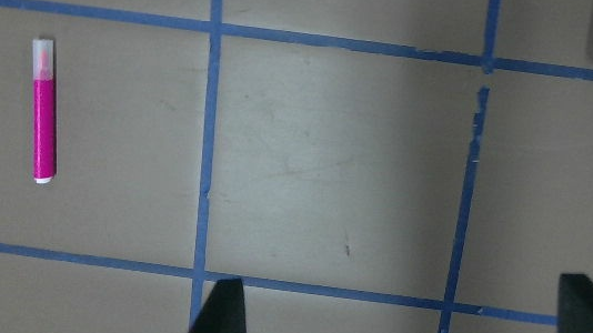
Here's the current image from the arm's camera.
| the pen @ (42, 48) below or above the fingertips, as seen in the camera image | above |
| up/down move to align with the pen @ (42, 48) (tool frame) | up by 3 in |
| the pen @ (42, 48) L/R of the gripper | left |
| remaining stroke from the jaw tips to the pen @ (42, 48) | 12 in |
